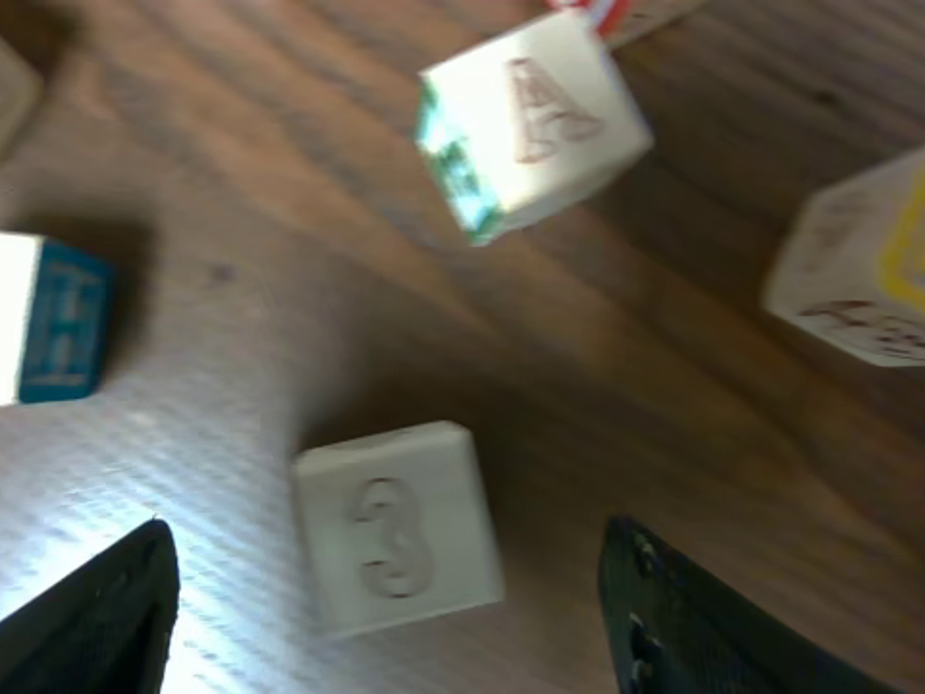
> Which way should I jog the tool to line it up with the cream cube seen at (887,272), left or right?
From what I can see, right.
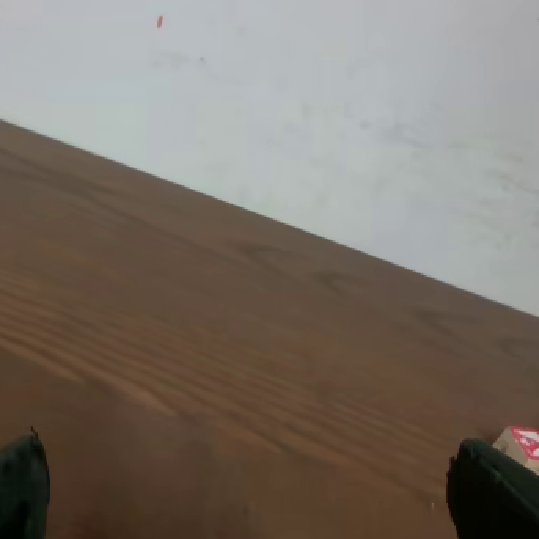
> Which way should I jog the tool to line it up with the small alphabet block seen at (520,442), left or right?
From what I can see, right.
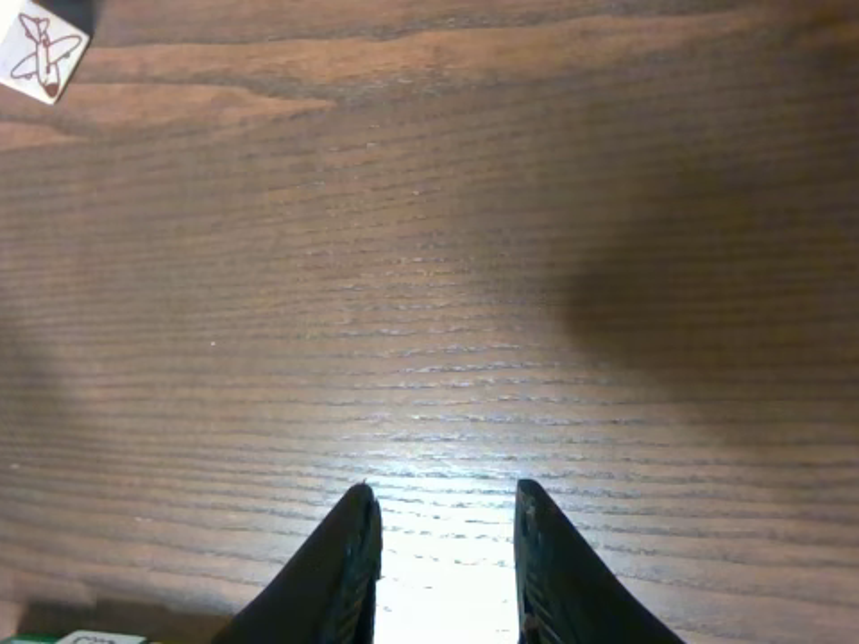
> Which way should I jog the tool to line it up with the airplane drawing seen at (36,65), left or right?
From what I can see, left.
